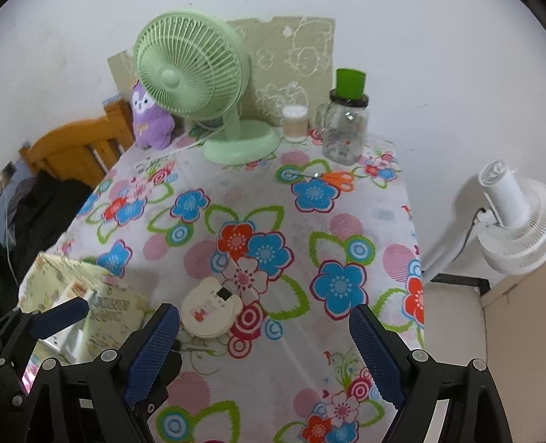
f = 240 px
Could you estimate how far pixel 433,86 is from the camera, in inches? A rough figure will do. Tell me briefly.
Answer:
The range from the camera to pixel 433,86 is 15 inches.
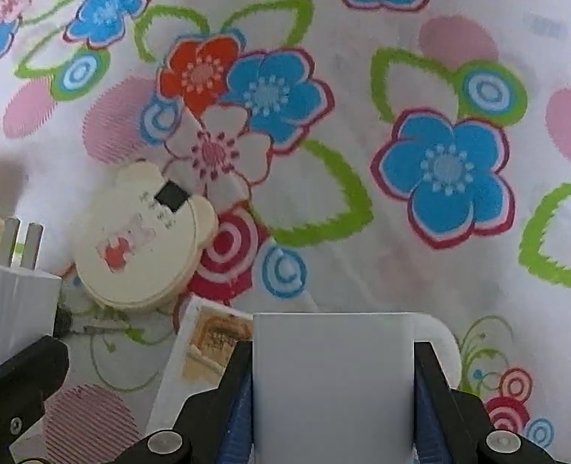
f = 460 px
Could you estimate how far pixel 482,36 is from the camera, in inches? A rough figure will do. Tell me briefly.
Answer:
The range from the camera to pixel 482,36 is 11 inches.
